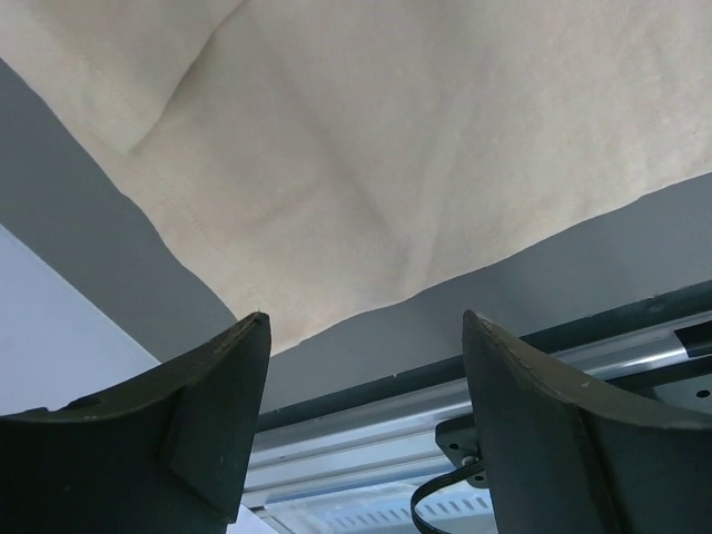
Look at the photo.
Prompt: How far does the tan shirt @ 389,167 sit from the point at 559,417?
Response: 13.3 centimetres.

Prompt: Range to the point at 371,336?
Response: 24.7 centimetres.

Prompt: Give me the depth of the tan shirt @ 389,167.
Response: 18.5 centimetres.

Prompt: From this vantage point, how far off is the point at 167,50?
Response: 16.8 centimetres.

